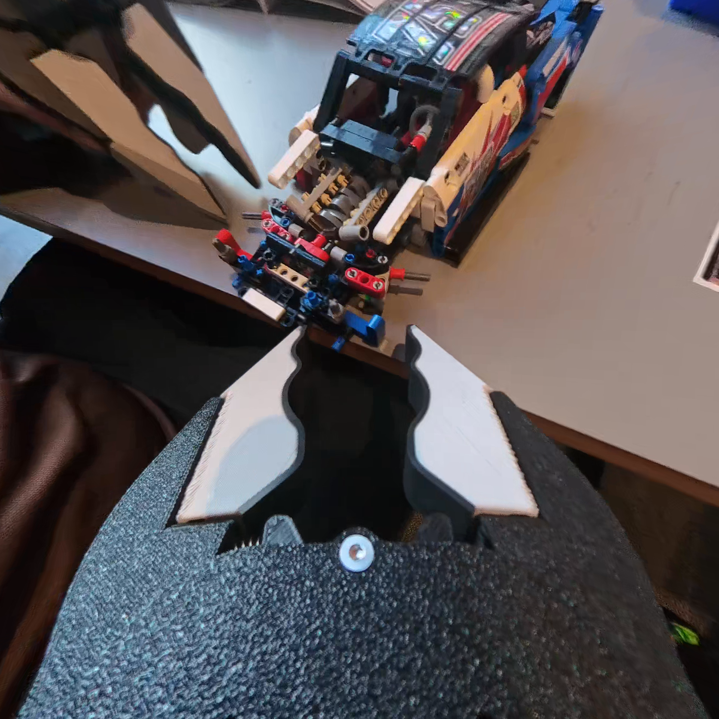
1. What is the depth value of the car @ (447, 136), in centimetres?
15.4 cm
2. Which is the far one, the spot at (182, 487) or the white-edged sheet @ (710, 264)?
the white-edged sheet @ (710, 264)
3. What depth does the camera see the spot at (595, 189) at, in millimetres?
201 mm
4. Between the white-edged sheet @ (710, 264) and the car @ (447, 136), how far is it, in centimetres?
17.1 cm
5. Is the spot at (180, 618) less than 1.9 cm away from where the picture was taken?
no
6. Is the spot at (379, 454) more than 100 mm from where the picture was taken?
yes
